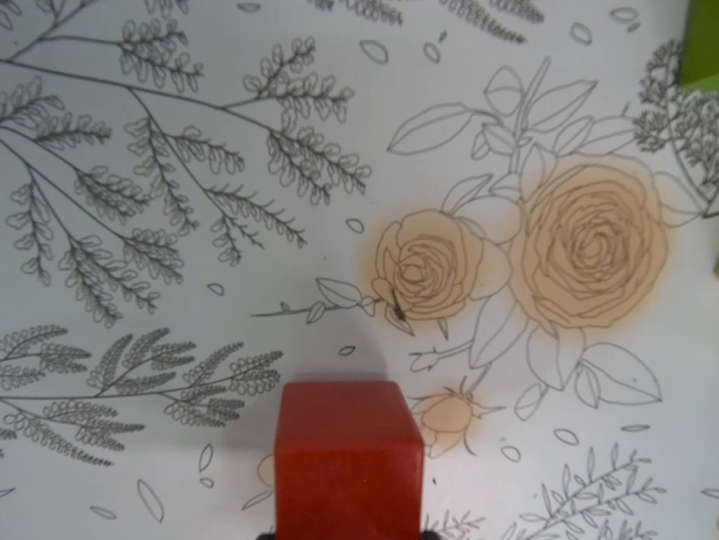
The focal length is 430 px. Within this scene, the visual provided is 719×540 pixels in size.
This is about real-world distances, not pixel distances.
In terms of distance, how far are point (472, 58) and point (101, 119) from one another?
88 mm

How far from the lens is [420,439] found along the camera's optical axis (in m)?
0.08

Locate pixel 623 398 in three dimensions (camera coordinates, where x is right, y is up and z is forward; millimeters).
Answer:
(71, -33, 119)

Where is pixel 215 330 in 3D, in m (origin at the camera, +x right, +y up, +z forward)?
(-0.037, -0.015, 0.109)

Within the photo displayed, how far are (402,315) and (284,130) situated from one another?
0.05 m

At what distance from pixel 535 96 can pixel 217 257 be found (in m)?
0.09

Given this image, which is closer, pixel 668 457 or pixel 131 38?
pixel 131 38

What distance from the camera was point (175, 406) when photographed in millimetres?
111

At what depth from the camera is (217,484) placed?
114 mm

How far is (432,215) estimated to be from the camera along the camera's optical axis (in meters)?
0.11

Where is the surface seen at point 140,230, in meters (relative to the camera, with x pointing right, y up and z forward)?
(-0.054, 0.009, 0.105)

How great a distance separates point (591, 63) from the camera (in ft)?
0.35

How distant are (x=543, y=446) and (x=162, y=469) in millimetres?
105

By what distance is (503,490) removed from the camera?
0.12 metres

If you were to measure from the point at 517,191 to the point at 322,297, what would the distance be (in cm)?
5.4

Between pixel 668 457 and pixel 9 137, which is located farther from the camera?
pixel 668 457

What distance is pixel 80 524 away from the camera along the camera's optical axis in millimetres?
113

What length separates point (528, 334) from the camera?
0.377 ft

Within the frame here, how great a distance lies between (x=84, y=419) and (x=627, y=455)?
0.15 meters

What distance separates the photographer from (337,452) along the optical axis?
0.08 meters
